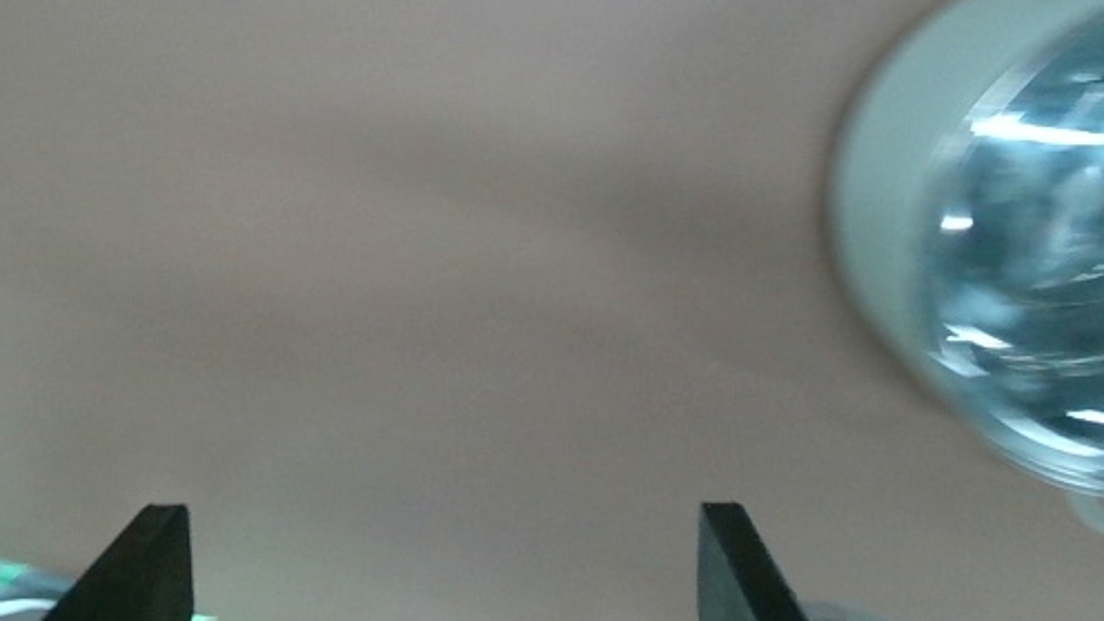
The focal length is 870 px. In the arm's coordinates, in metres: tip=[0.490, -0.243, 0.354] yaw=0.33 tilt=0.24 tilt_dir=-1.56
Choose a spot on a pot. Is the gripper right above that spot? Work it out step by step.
Pot: at (1049, 257)
Where the gripper would land: (529, 114)
Offset right in the picture ≈ 0.282 m
Offset up in the picture ≈ -0.068 m
Picture right, in the arm's axes = (cos(yaw), sin(yaw)) = (cos(0.33), sin(0.33)) = (0.946, 0.324)
Picture up, in the arm's axes = (-sin(yaw), cos(yaw)) = (-0.324, 0.946)
Move = offset right × picture right + offset up × picture up = 0.282 × (0.946, 0.324) + (-0.068) × (-0.324, 0.946) = (0.289, 0.027) m
Target = tip + move = (0.490, -0.243) + (0.289, 0.027) = (0.779, -0.216) m
Length of the move = √(0.289² + 0.027²) = 0.290 m
Lined up (within 0.02 m)? 0.290 ≥ 0.02, so no
